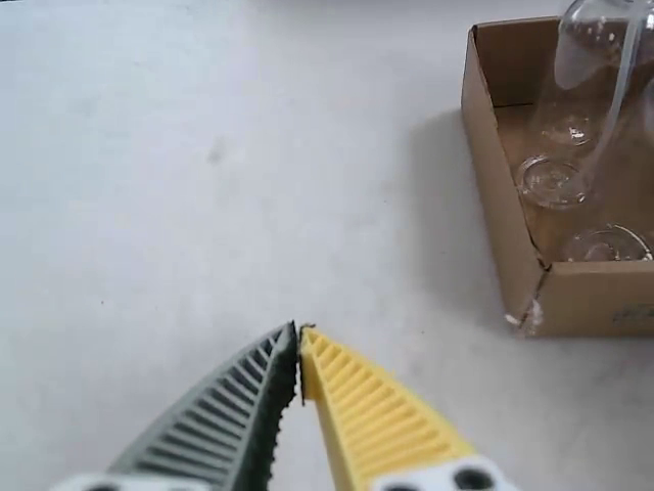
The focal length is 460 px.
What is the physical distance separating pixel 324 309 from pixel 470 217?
8.8 cm

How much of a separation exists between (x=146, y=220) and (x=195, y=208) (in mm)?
28

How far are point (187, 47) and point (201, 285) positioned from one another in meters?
0.222

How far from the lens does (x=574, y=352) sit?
7.41 inches

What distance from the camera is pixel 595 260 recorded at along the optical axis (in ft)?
0.690

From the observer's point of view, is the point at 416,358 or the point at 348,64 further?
the point at 348,64

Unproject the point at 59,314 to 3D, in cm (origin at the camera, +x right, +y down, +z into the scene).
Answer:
(-13.2, 3.3, 22.8)

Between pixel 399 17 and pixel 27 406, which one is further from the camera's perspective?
pixel 399 17

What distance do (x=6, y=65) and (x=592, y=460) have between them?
0.471m

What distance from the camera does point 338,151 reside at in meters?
0.273

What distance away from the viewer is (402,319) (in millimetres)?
205

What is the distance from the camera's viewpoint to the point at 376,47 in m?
0.330

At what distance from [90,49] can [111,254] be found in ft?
0.725

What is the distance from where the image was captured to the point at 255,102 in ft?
1.013

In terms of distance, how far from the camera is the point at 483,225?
0.230m

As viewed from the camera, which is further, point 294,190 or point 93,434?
point 294,190

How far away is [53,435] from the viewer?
0.193m

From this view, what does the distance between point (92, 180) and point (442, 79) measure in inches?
9.04

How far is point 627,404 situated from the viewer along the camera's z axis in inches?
6.86

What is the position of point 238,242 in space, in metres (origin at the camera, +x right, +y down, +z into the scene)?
(-0.047, -0.002, 0.241)

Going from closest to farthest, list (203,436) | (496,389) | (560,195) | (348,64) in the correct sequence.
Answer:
1. (203,436)
2. (496,389)
3. (560,195)
4. (348,64)

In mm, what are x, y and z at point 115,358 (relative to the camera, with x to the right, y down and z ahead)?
(-96, 50, 210)

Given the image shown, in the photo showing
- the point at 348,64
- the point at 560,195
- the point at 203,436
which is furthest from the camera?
the point at 348,64
